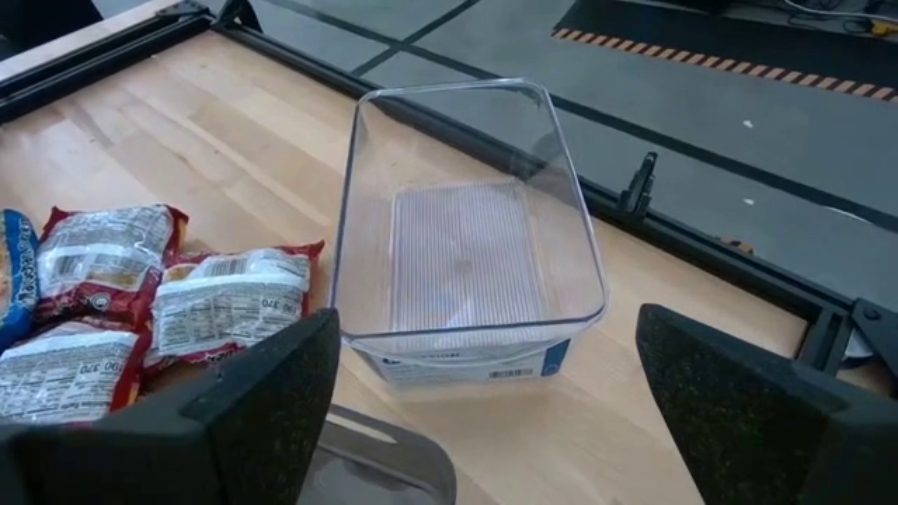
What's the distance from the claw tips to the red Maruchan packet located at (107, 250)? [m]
0.388 meters, roughly.
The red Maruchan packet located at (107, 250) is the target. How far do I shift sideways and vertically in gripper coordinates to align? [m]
Move 0.289 meters to the left and 0.072 meters down.
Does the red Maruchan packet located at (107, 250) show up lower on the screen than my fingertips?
No.
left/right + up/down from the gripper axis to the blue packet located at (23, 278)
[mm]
Aligning the claw with the blue packet located at (23, 278) in the gripper's own frame takes 352 millimeters to the left and 92 millimeters down.
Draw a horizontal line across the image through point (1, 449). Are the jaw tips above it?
Yes.
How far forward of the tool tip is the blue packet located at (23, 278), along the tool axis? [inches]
9.3 inches from the fingertips.
